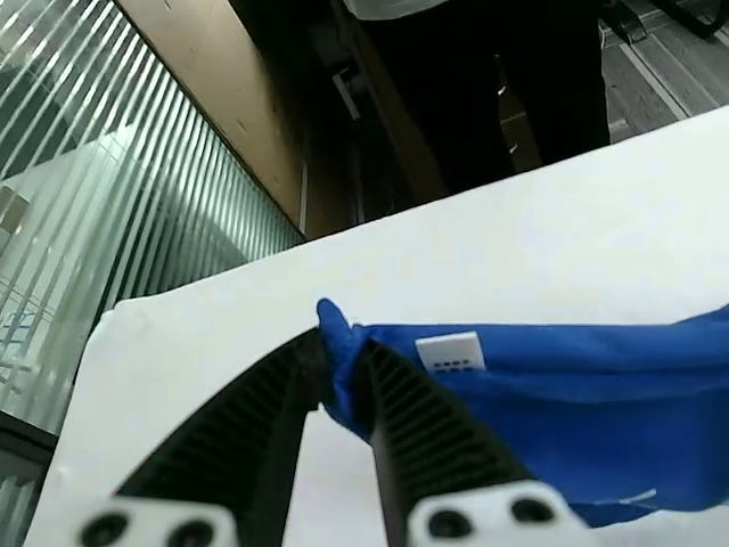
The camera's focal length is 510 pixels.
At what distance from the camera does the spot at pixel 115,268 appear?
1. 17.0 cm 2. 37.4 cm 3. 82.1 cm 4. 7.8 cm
3
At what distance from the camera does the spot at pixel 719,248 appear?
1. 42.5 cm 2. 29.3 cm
1
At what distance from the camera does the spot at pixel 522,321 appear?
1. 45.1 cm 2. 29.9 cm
1
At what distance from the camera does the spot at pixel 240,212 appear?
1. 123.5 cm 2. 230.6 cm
1
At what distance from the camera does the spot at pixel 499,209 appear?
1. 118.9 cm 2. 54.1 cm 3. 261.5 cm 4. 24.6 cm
2
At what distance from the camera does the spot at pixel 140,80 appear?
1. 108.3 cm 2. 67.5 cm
1
